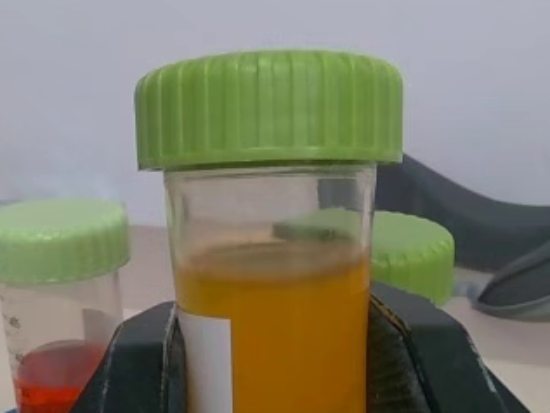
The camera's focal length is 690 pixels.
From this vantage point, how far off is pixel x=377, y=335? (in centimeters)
8.4
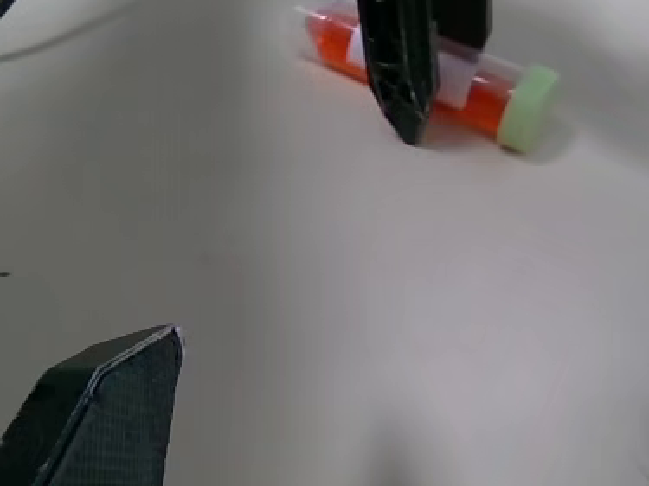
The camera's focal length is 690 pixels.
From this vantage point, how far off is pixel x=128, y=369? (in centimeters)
7.9
